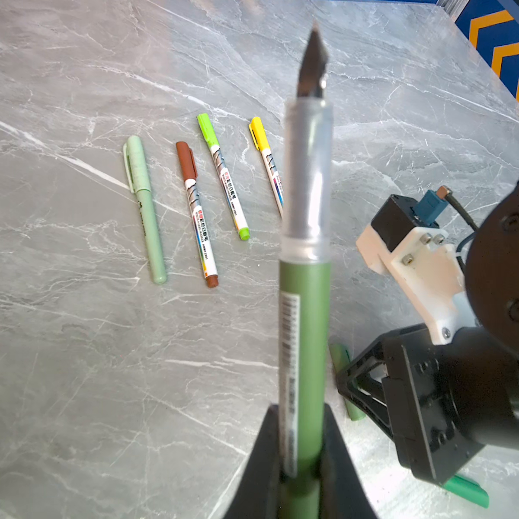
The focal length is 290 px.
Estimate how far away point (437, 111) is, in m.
0.445
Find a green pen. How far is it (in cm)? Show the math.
Pixel: (132, 148)
Endpoints: (130, 136), (159, 283)
Apparent size = sqrt((159 - 130)^2 + (283 - 136)^2) = 150 px
True size ≈ 13.6 cm
Depth = focal length * true size / apparent size = 290 * 13.6 / 150 = 26.3 cm
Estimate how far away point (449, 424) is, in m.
0.154
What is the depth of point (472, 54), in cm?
55.4
